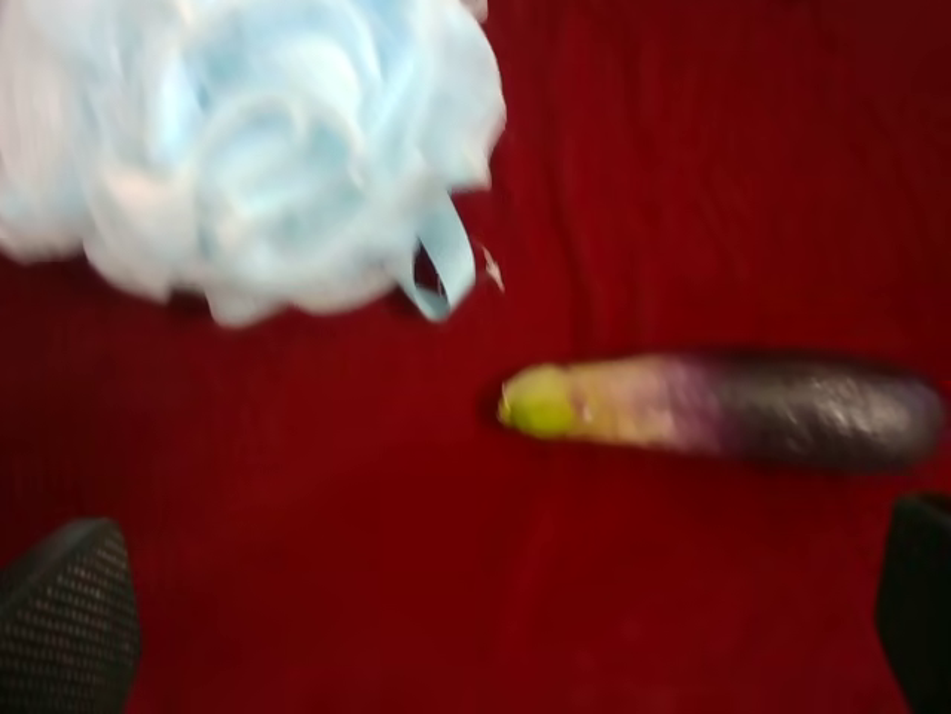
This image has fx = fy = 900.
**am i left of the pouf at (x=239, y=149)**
No.

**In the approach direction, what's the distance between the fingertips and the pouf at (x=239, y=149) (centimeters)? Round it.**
15

